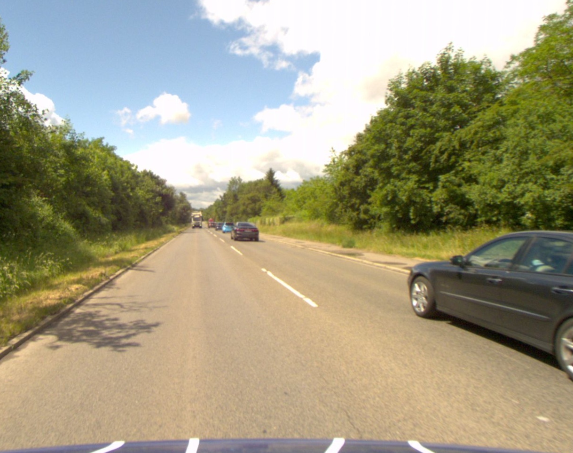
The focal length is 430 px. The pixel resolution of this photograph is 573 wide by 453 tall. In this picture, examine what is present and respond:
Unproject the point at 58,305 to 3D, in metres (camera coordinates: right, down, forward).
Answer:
(-4.27, 1.49, 7.27)

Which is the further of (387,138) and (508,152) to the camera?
(387,138)

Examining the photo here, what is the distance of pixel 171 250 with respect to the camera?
77.5 feet

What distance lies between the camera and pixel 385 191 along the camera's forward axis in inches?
993

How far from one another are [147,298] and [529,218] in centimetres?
1574

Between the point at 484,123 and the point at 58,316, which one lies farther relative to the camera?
the point at 484,123

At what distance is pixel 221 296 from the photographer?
9.28 m

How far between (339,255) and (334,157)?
24.6 meters

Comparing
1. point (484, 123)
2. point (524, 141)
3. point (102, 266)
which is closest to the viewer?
point (102, 266)

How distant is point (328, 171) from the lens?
42.0 m

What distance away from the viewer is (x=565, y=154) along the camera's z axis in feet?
53.4

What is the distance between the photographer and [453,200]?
24482 millimetres

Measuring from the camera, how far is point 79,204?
79.0 feet

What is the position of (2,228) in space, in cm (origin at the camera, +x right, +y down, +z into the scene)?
(-987, 8, 1312)

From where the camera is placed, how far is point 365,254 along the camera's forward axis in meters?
21.1

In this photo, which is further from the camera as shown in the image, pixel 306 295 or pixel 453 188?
pixel 453 188

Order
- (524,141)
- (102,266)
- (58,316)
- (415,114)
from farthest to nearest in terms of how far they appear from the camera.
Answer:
1. (415,114)
2. (524,141)
3. (102,266)
4. (58,316)

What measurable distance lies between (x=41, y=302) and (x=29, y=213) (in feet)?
31.0

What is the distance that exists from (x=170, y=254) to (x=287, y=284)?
36.9ft

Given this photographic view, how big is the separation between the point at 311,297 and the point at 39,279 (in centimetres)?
673

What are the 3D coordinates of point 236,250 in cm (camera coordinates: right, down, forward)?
(-285, 126, 2261)

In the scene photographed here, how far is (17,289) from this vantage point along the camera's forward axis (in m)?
8.49

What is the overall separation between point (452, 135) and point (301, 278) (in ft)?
47.6
